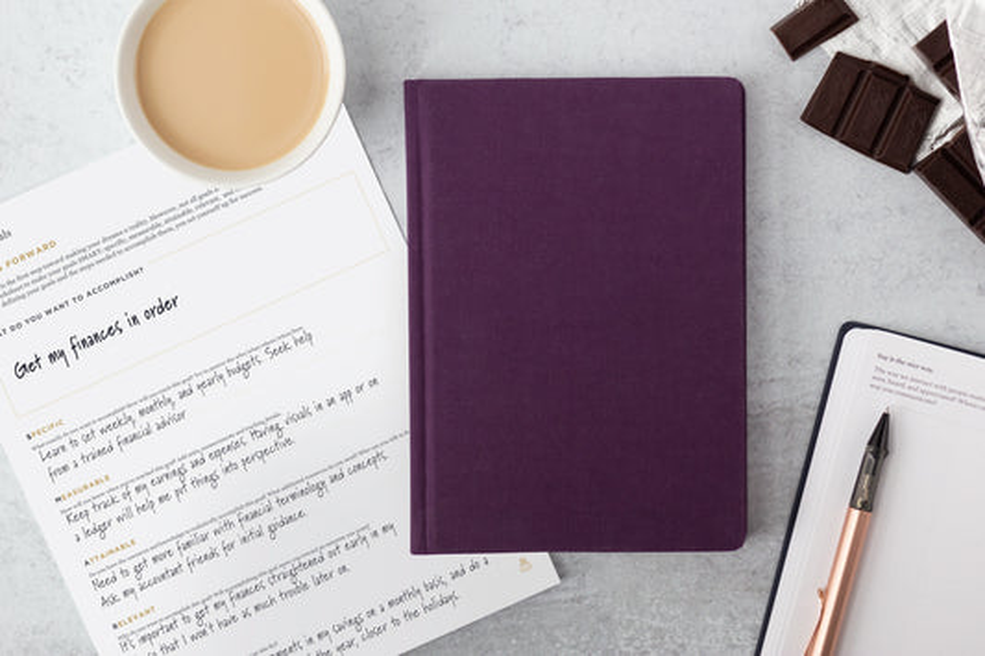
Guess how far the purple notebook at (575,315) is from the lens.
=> Roughly 55.1 centimetres.
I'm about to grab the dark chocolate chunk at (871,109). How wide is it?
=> Roughly 3.9 centimetres.
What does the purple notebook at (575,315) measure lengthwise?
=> It's about 20.9 centimetres long.
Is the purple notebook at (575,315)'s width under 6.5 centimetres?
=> nope
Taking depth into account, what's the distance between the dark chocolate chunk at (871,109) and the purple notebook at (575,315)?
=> 16.3 centimetres
